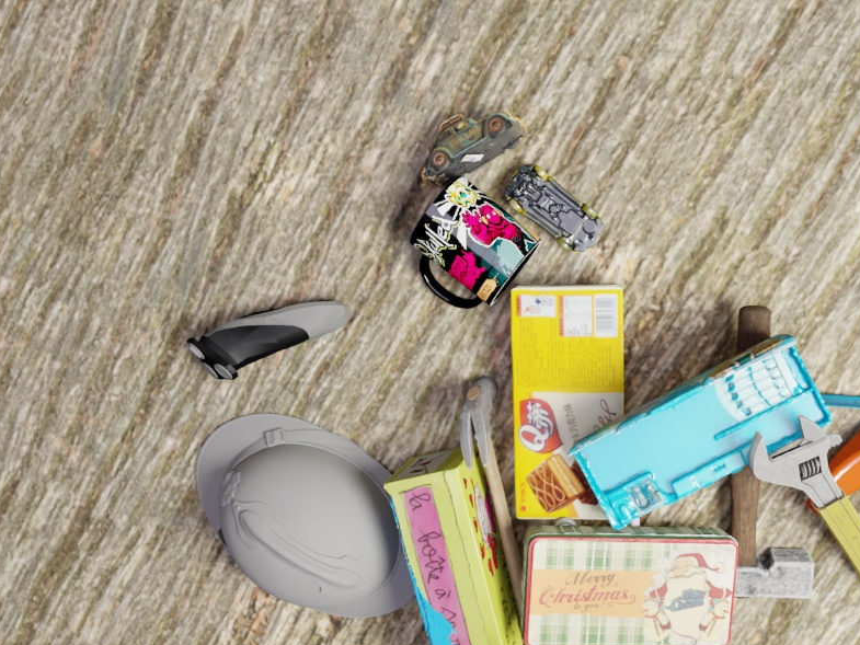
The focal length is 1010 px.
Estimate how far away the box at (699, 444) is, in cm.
89.6
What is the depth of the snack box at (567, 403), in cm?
99.7
